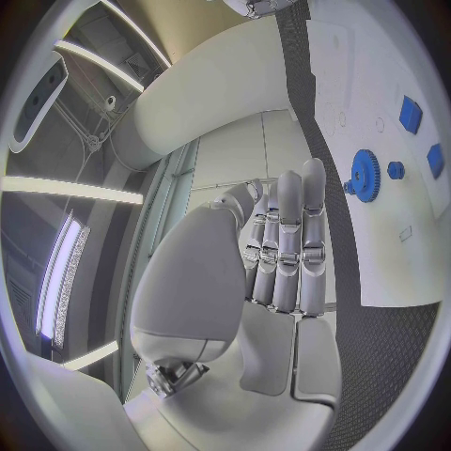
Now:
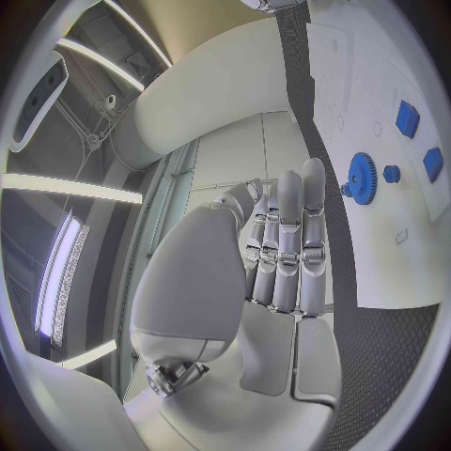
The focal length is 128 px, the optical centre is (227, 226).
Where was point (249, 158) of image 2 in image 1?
[249, 157]
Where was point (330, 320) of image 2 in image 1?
[331, 320]
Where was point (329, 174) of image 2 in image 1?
[331, 171]
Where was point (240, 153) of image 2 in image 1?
[240, 152]
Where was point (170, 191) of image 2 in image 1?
[171, 191]
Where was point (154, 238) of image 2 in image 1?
[155, 238]
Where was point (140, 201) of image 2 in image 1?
[141, 202]
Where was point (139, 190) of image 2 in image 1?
[140, 191]
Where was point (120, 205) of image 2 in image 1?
[121, 206]
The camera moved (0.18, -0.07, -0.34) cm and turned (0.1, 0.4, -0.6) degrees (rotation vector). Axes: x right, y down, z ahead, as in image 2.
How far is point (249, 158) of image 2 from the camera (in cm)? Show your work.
In image 1: (249, 157)
Lens distortion: too large to triangulate
Depth ≈ 120.7 cm
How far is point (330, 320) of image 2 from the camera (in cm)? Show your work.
In image 1: (331, 320)
Lens distortion: too large to triangulate
Depth ≈ 62.2 cm
